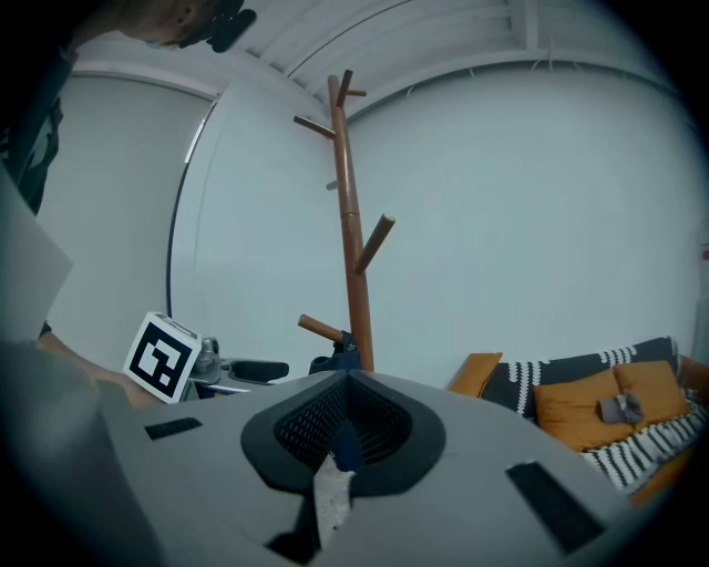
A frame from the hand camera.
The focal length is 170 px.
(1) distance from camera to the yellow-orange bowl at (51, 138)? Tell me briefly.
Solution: I can't see the yellow-orange bowl here.
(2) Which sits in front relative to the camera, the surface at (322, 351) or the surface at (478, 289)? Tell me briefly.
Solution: The nearer one is the surface at (478, 289).
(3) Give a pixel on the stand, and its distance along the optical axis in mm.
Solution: (349, 223), 247 mm
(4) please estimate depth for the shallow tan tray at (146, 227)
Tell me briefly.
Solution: I can't tell, because I don't see any shallow tan tray.
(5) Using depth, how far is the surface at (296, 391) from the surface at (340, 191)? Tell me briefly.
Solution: Estimated: 276 mm.
